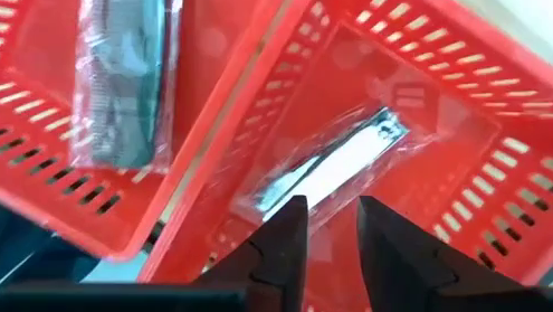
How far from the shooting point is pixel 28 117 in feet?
0.517

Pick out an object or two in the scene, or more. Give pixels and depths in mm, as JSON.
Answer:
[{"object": "red tray", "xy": [522, 169], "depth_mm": 139}]

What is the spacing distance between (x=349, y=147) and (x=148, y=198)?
0.088 metres

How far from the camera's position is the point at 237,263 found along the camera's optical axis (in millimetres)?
65

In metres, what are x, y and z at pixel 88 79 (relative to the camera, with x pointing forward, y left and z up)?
(0.148, 0.074, 0.030)

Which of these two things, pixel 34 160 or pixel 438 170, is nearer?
pixel 34 160

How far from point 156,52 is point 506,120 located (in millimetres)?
145

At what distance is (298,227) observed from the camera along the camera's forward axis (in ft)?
0.270

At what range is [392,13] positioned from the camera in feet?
0.380

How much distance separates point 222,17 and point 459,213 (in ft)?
0.448

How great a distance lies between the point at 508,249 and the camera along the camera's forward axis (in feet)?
0.422

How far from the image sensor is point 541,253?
0.379ft

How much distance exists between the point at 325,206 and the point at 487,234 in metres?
0.069

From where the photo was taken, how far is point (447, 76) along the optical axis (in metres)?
0.140

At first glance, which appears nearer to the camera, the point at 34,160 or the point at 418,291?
the point at 418,291

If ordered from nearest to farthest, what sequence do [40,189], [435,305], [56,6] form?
[435,305]
[40,189]
[56,6]

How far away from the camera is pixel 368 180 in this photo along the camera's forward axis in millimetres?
168

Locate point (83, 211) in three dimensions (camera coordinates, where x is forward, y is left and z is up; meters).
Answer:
(0.137, 0.070, -0.020)
